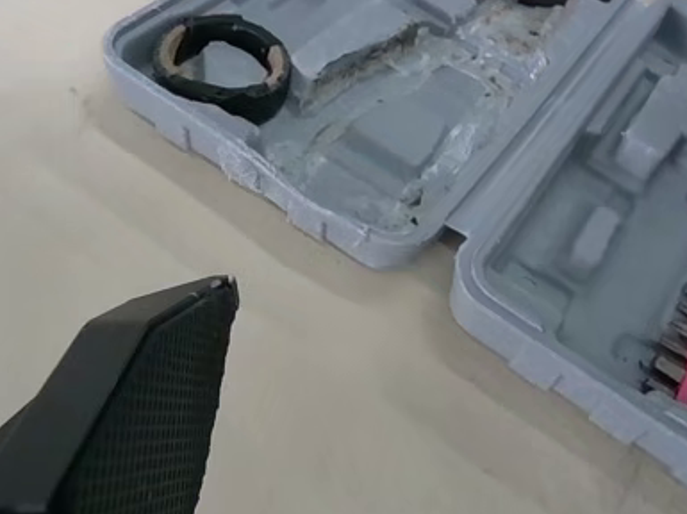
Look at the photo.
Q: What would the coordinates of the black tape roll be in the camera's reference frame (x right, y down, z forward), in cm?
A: (-5.0, -4.3, 21.4)
